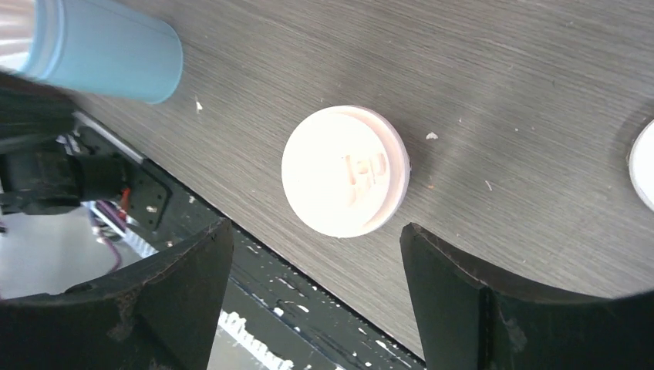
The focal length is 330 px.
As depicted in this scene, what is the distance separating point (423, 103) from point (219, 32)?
254mm

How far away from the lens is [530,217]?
0.909ft

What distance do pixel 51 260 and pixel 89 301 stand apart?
66.8 centimetres

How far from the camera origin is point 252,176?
389 millimetres

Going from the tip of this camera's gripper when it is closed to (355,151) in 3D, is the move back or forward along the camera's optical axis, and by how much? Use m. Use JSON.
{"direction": "forward", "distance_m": 0.064}

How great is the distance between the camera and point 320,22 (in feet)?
1.112

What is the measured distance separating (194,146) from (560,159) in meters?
0.386

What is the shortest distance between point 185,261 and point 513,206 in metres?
0.273

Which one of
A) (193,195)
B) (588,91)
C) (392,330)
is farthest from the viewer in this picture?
(193,195)

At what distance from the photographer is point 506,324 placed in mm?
66

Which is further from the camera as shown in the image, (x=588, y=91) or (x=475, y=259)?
(x=588, y=91)

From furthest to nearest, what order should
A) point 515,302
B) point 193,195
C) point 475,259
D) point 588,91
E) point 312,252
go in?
point 193,195 → point 312,252 → point 588,91 → point 475,259 → point 515,302

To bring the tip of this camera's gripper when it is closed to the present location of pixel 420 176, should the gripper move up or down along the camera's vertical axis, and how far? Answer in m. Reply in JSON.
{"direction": "up", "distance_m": 0.030}

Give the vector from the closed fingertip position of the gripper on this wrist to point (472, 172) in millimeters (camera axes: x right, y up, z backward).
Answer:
(134, 33, -143)

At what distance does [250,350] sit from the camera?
407mm

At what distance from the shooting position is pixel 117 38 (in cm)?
34.1

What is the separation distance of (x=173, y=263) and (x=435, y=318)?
3.23 inches

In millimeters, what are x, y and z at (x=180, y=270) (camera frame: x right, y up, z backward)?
(-41, -23, -95)

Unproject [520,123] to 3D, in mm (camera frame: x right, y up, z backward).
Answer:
(164, 54, -275)

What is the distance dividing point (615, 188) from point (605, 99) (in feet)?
0.224

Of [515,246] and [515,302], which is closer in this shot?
[515,302]

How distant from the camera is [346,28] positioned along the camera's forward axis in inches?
12.92

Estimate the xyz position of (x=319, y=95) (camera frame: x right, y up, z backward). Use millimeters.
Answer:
(-4, 97, -345)

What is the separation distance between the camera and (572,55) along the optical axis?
257mm

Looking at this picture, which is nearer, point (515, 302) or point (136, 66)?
point (515, 302)

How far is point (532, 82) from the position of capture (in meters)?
0.269

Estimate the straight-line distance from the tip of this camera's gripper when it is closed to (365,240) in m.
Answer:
0.198
